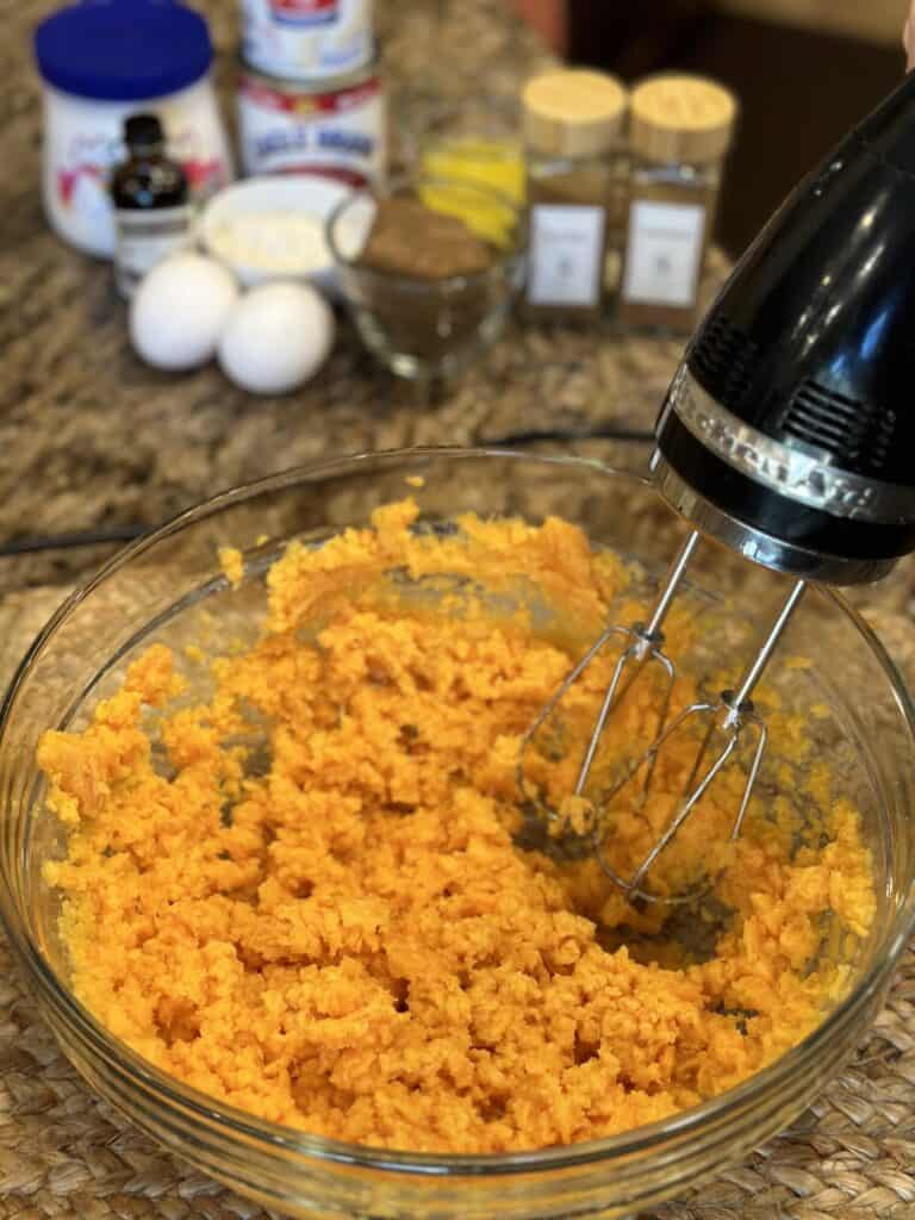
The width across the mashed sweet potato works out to 19.6 centimeters.
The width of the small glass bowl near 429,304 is 8.1 centimeters.
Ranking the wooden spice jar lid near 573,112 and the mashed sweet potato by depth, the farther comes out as the wooden spice jar lid.
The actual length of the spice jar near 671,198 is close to 10.3 centimeters.
